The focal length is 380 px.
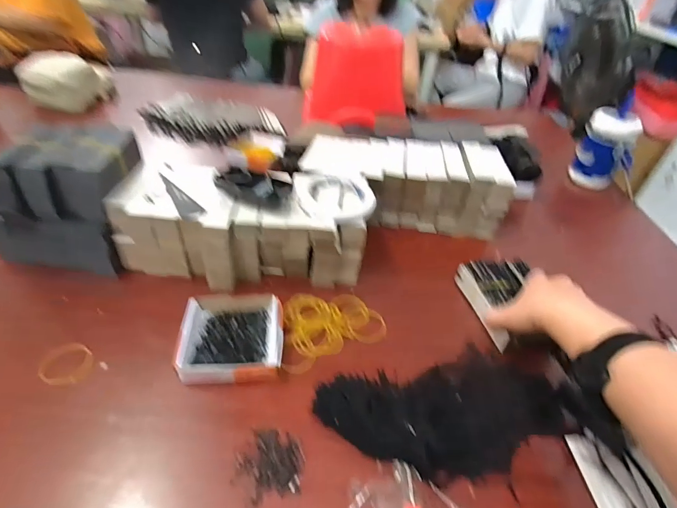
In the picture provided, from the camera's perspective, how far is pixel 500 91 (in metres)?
2.099

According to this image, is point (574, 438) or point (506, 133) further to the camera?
point (506, 133)

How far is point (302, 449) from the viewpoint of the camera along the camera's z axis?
0.375m

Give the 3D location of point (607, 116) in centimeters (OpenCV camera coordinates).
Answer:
(56.7, -28.9, 79.7)

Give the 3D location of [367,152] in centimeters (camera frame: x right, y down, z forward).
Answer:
(5.1, -17.7, 65.8)

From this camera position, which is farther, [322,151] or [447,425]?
[322,151]

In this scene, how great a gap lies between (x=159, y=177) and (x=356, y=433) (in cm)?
43.1

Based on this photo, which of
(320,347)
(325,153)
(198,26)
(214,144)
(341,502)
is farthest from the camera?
(198,26)

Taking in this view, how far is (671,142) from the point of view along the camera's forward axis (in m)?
1.782

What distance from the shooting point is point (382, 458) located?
0.370 m

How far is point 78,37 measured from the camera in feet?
4.461

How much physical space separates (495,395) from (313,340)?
218 mm

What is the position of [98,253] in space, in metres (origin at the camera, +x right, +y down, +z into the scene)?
(-0.325, 0.000, 0.513)

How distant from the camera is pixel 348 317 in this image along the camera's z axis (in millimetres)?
505

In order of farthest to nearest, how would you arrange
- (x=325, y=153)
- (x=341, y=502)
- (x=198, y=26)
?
(x=198, y=26)
(x=325, y=153)
(x=341, y=502)

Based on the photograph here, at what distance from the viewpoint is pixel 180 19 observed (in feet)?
5.445

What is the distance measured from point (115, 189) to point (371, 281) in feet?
1.241

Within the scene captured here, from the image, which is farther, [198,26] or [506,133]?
[198,26]

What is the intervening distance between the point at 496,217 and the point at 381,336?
1.043 ft

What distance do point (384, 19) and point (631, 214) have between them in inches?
41.87

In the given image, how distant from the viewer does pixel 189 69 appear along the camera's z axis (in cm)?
177.3

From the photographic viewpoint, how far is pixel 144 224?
489mm

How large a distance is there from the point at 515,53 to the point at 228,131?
1.685 metres
